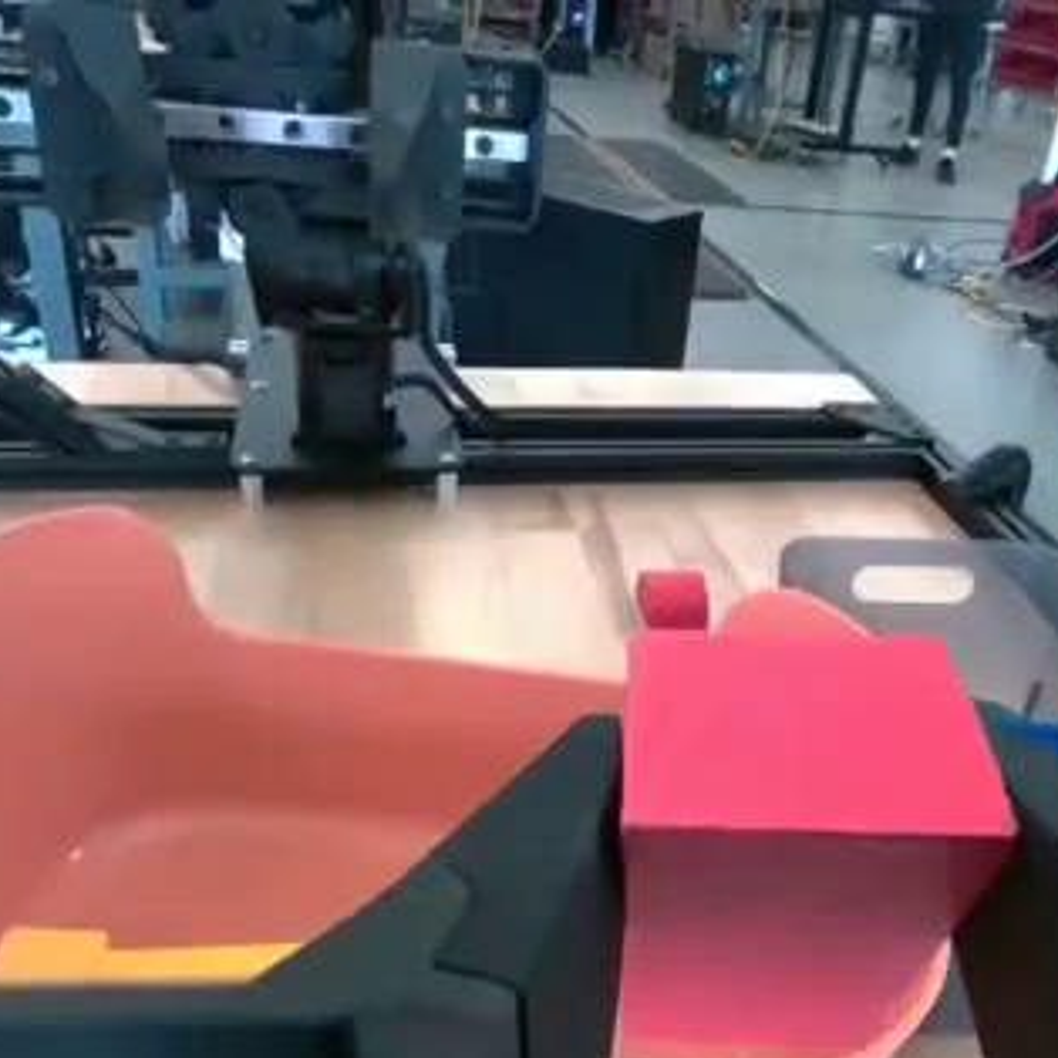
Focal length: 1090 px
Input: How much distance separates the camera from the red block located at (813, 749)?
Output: 0.09 meters
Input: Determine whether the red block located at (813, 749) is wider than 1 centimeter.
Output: yes
